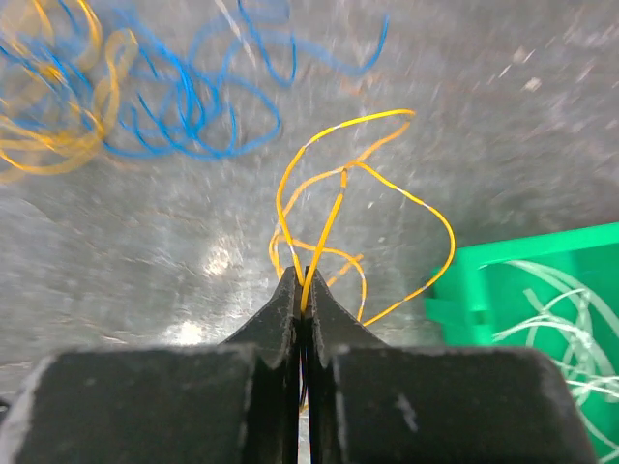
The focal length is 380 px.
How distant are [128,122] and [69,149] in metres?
0.048

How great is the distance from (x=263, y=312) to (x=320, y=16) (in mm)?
268

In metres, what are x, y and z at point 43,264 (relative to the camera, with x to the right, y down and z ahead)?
(-0.189, 0.023, 0.267)

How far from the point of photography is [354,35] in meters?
0.288

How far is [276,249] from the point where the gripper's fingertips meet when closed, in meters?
0.120

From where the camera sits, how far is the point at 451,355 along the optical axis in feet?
0.111

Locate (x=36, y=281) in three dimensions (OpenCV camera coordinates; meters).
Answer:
(-0.193, 0.035, 0.266)

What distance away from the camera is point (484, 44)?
28.6 centimetres

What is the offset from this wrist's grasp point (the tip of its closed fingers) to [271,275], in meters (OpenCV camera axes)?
(-0.023, 0.011, 0.116)

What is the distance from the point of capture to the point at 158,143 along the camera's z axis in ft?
0.912

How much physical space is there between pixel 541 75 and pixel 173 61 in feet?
0.916

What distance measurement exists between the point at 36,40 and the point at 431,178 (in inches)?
12.59

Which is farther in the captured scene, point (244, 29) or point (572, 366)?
point (244, 29)

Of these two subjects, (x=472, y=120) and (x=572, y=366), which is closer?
(x=572, y=366)

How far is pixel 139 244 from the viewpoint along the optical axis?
10.57 inches

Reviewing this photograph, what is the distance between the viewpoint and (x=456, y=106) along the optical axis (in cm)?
28.0

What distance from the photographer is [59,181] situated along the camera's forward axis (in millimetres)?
275

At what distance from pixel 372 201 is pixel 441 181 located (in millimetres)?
52

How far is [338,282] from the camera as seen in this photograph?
0.264 metres

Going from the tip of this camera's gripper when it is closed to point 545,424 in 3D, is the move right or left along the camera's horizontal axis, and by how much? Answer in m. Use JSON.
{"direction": "right", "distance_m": 0.021}

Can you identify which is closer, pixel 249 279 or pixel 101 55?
pixel 249 279

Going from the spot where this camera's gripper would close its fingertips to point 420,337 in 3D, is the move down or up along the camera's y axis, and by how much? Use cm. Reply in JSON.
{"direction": "down", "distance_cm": 5.4}

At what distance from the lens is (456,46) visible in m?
0.286

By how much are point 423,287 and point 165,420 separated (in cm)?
25.1

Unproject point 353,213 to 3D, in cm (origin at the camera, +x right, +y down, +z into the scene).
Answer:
(3.3, -1.4, 27.0)
